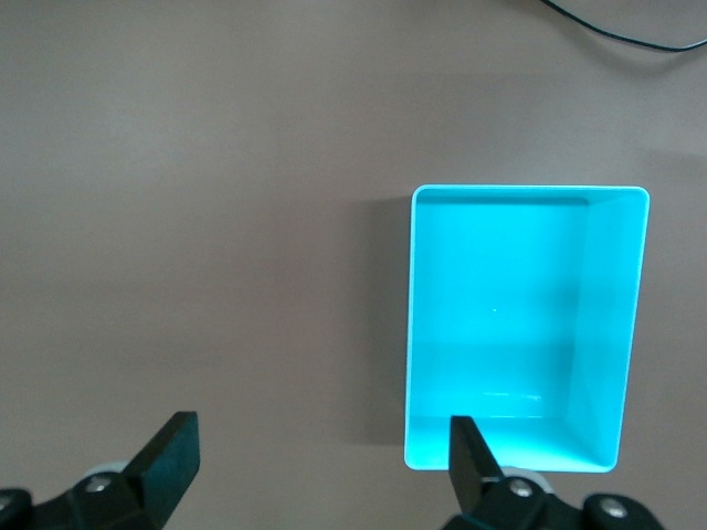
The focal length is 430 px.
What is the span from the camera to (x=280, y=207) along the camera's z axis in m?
0.54

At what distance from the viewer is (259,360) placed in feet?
1.89

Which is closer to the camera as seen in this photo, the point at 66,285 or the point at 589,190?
the point at 589,190

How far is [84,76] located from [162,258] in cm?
23.9

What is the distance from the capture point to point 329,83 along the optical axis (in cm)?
51.2

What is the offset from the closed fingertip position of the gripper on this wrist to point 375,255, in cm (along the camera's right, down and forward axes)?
(3.5, -7.4, 38.3)

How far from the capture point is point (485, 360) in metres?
0.57

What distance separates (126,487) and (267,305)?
45.6 cm

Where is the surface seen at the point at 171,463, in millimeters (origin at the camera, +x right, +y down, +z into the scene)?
(-56, 59, 128)

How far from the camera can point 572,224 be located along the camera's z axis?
53.6 cm

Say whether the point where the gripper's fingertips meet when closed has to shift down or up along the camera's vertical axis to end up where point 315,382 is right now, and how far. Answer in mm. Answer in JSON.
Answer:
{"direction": "down", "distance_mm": 97}

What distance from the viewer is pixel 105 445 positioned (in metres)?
0.60

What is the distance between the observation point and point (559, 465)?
1.591 ft

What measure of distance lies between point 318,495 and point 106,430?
0.31m

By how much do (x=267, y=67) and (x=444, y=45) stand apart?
0.21m

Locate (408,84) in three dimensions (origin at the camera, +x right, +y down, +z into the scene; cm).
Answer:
(6.2, -21.8, 51.0)

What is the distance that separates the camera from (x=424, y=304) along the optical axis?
558 mm

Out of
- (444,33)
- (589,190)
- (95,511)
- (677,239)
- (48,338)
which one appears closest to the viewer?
(95,511)

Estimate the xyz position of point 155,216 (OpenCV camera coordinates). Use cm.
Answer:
(-25.7, -6.4, 54.4)

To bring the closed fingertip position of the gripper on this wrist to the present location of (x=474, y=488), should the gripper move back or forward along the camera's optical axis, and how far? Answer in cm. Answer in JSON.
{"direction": "back", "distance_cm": 4.7}

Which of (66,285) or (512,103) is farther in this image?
(66,285)

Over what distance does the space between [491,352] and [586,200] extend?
22.7 cm

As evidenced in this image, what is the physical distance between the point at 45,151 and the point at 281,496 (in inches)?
21.98

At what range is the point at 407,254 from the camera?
0.55 m

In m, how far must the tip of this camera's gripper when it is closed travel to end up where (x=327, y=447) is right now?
0.47

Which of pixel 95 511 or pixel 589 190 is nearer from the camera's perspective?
pixel 95 511

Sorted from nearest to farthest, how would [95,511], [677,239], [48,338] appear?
[95,511] < [677,239] < [48,338]
